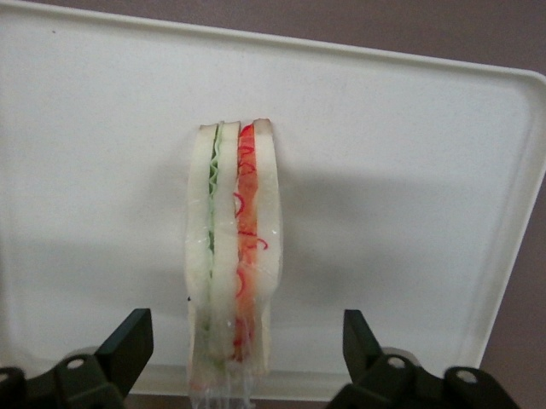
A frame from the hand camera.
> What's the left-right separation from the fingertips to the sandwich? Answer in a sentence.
The lateral shift required before the jaws line up with the sandwich is 0.9 cm to the left.
